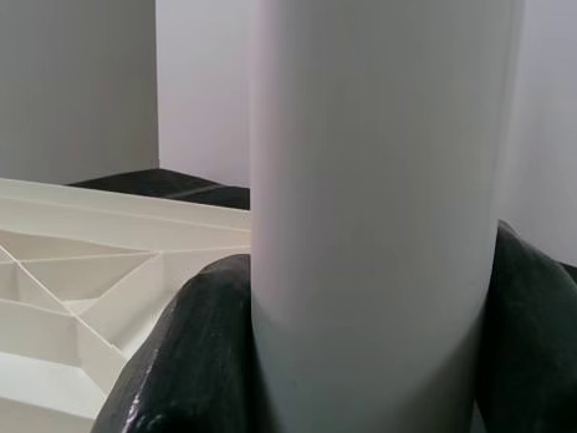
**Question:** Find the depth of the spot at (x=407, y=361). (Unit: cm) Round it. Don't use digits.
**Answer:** Six centimetres

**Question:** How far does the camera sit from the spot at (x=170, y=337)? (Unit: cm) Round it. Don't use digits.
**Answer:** Six centimetres

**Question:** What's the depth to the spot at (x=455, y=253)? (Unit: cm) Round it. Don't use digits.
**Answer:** Six centimetres

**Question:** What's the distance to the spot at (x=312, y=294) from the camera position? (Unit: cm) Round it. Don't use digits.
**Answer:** Six centimetres

